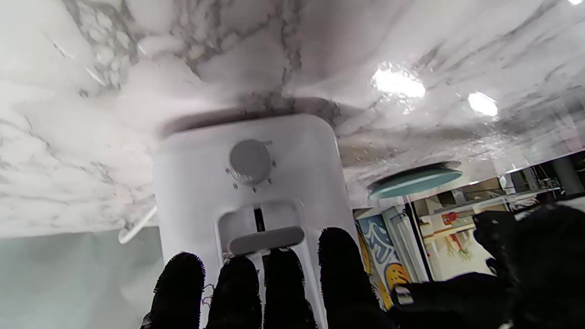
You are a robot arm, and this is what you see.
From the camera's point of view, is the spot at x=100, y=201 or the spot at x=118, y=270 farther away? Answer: The spot at x=118, y=270
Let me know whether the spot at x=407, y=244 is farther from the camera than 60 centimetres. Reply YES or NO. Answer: YES
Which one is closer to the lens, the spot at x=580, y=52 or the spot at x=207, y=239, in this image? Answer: The spot at x=207, y=239
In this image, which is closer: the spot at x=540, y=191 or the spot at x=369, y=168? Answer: The spot at x=369, y=168
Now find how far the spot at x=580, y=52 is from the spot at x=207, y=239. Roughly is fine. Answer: ~32 centimetres
